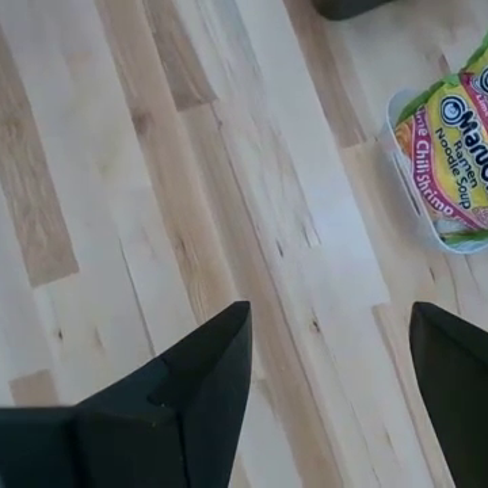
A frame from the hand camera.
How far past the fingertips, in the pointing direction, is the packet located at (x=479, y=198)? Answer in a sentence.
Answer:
Only counting the approach direction, the packet located at (x=479, y=198) is forward of the fingertip plane by 21.5 cm.
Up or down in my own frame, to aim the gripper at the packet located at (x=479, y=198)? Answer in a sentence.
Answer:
In gripper coordinates, the vertical direction toward the packet located at (x=479, y=198) is down.
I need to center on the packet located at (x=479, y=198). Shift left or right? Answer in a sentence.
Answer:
To grasp the packet located at (x=479, y=198), the jaws have to slide right.
